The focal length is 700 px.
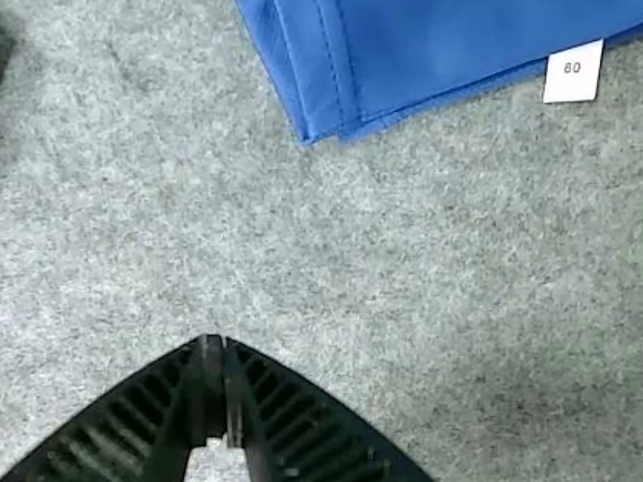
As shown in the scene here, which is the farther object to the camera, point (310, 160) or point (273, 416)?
point (310, 160)

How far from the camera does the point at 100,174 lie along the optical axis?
207 mm

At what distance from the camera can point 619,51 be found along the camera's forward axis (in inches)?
8.07

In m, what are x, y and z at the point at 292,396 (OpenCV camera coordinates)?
(-0.005, 0.025, 0.112)

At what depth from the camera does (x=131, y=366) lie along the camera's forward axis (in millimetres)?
225

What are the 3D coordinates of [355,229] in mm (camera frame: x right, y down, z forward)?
(10, -4, 216)

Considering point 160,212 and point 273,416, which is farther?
point 160,212

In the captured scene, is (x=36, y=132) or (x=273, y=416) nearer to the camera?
(x=273, y=416)

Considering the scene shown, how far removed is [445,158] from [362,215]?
2.9 centimetres

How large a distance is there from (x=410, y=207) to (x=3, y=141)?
125mm

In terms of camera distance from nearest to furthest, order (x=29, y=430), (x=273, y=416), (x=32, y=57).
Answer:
(x=273, y=416), (x=32, y=57), (x=29, y=430)

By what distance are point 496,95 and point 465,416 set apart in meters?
0.10

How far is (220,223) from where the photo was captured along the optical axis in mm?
213

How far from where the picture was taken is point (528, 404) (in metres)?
0.23

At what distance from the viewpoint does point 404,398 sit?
9.16 inches

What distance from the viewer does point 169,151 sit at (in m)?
0.21

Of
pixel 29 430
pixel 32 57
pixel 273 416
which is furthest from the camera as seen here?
pixel 29 430

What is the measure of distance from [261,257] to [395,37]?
7.6 cm

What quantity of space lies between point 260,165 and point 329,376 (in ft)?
0.24

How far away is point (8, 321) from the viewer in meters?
0.22

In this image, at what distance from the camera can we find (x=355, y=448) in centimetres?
9.8

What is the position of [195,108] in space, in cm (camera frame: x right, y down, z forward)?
(-3.7, -3.9, 20.3)

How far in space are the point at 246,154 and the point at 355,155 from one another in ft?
0.11
